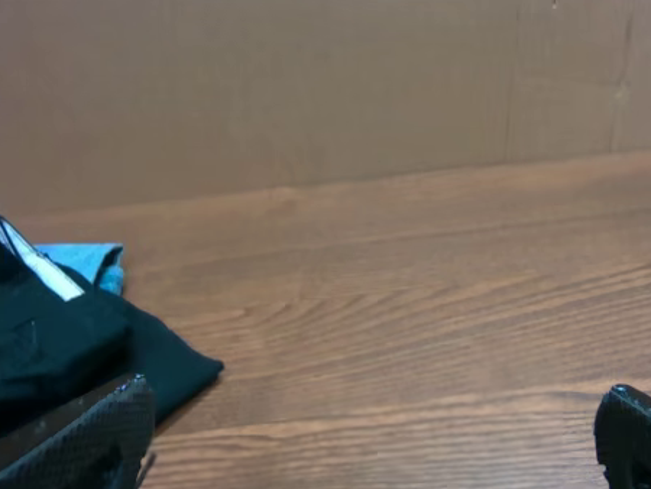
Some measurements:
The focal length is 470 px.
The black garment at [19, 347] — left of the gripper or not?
Yes

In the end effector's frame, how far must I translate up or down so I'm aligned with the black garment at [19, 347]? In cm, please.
Down by 10.2 cm

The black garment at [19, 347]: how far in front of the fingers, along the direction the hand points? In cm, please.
Approximately 14.0 cm

